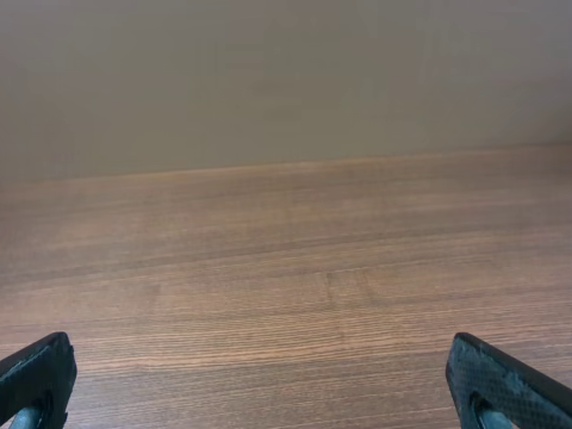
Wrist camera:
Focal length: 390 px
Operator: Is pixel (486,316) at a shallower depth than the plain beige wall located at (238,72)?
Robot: yes
